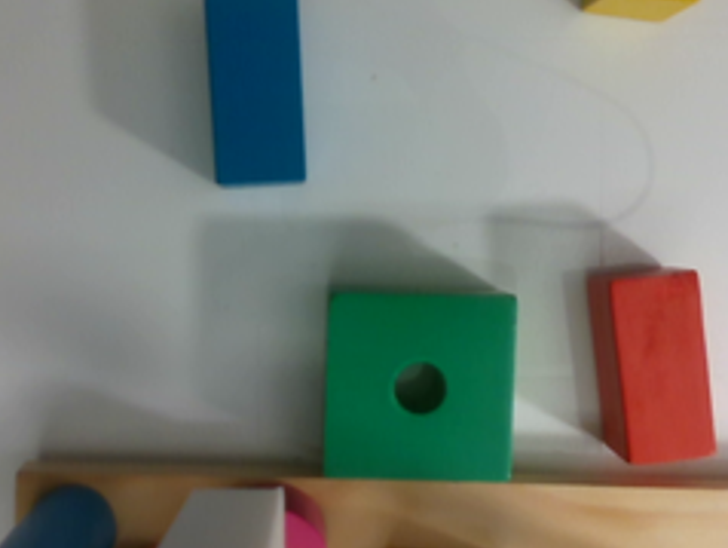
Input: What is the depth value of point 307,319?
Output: 324 mm
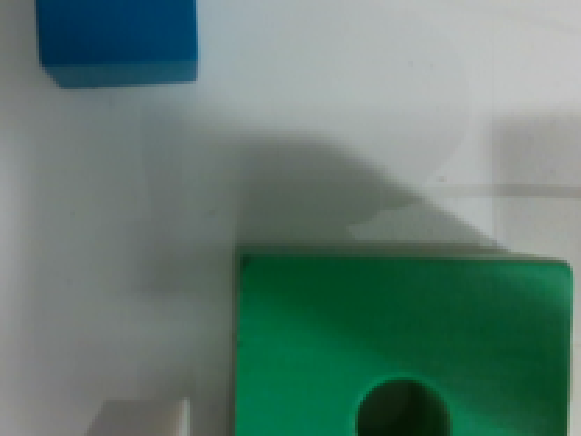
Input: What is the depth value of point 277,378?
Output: 154 mm
